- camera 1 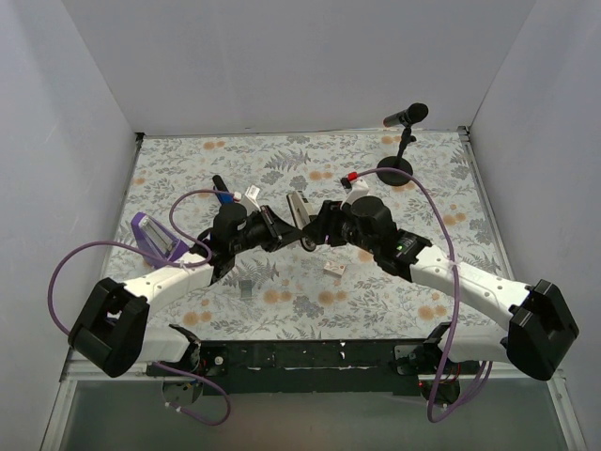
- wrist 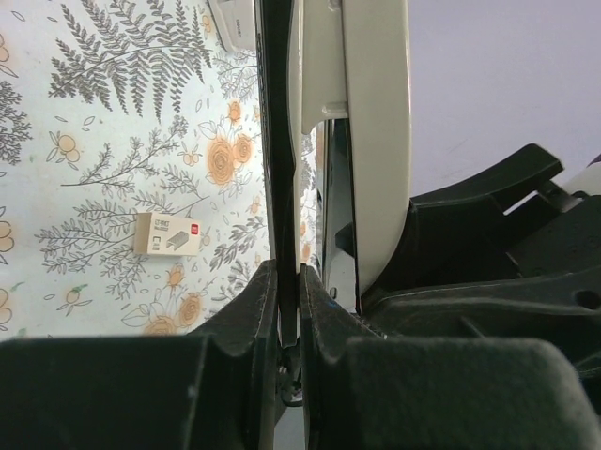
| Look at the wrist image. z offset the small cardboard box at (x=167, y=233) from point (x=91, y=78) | 47 millimetres |
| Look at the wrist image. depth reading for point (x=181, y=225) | 288 millimetres |
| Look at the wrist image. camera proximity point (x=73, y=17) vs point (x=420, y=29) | point (x=73, y=17) |
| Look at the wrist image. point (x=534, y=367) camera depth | 32 millimetres |
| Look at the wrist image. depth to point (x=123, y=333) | 264 millimetres |
